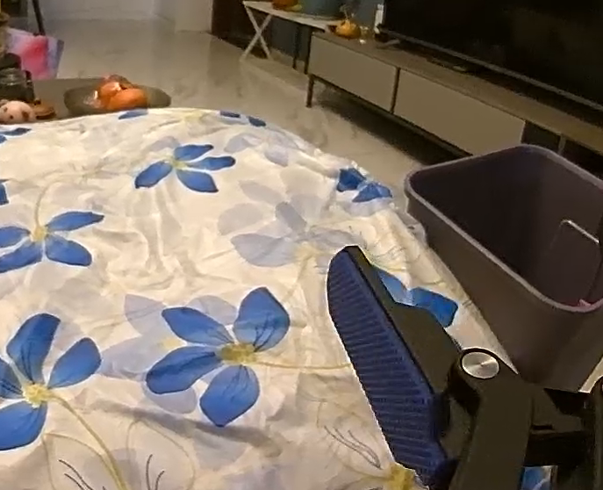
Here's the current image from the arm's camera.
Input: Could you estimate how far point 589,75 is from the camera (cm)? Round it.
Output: About 160 centimeters.
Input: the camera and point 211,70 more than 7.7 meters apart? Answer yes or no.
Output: No
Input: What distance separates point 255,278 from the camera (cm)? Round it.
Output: 35 centimeters from the camera.
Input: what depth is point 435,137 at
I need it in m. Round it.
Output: It's 1.98 meters away.
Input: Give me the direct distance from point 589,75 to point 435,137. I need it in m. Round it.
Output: The distance is about 0.65 meters.
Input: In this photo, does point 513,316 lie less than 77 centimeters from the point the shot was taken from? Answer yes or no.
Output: Yes
